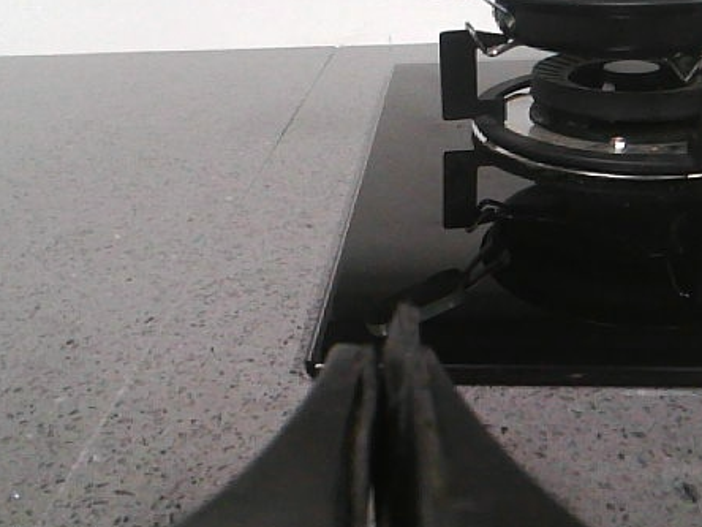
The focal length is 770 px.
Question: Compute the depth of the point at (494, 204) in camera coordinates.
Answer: about 0.359 m

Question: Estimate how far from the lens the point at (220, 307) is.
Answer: about 0.302 m

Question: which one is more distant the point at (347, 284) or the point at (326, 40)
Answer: the point at (326, 40)

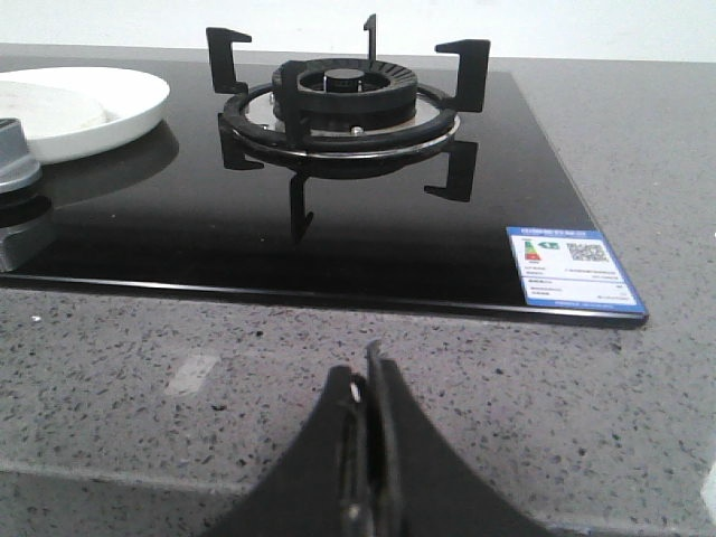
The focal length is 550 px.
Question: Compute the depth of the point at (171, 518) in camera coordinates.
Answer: about 0.153 m

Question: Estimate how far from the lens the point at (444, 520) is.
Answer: about 0.063 m

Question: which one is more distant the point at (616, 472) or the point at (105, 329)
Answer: the point at (105, 329)

